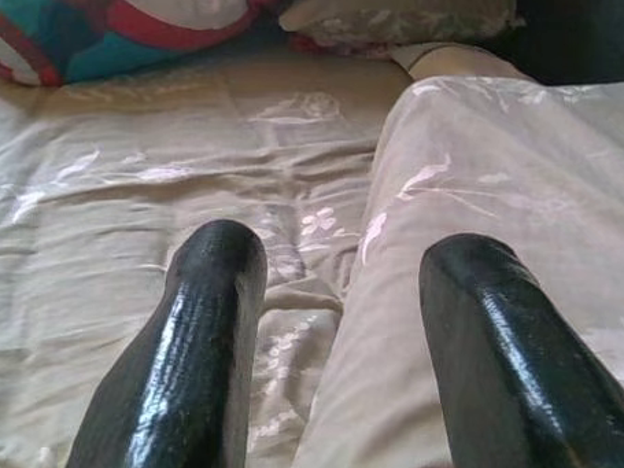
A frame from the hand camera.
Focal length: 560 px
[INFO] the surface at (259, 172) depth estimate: 68.8 centimetres
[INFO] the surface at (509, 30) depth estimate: 94.1 centimetres
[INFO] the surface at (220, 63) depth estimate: 87.7 centimetres
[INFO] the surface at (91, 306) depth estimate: 50.4 centimetres
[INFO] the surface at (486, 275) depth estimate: 8.5 centimetres
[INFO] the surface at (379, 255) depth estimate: 45.8 centimetres
